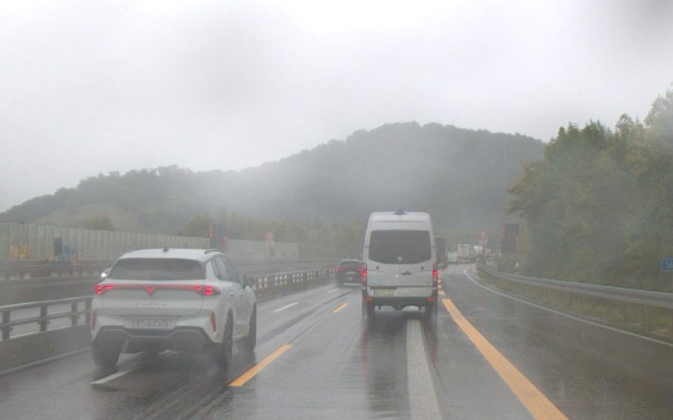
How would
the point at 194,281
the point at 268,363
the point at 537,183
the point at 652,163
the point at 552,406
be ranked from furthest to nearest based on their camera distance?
the point at 537,183, the point at 652,163, the point at 268,363, the point at 194,281, the point at 552,406

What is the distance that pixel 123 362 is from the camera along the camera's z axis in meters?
14.0

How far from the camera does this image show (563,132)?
71971 millimetres

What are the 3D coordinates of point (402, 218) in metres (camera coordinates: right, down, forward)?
(1.65, 0.21, 27.37)

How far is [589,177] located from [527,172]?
2562cm

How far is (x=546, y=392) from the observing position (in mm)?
12437

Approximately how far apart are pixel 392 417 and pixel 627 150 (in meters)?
22.2

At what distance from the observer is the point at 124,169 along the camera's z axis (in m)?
14.1

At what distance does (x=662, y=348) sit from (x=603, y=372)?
1.36 metres

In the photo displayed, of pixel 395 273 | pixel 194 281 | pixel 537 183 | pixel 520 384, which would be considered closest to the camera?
pixel 520 384

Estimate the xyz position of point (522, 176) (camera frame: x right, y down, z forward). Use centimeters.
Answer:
(1298, -224, 7603)

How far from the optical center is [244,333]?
1641 cm

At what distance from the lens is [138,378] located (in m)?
13.9

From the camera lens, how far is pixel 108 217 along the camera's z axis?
1423 centimetres

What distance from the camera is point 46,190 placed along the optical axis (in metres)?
14.1

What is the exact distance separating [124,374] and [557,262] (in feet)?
168

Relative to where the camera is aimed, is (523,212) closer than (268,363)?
No

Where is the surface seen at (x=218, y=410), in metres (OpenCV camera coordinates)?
(-1.50, 2.45, 14.05)

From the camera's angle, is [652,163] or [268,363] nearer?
[268,363]

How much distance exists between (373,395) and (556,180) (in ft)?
157

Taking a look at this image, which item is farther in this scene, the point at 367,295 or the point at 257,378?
the point at 367,295

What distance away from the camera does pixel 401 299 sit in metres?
27.2

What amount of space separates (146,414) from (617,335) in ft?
42.3
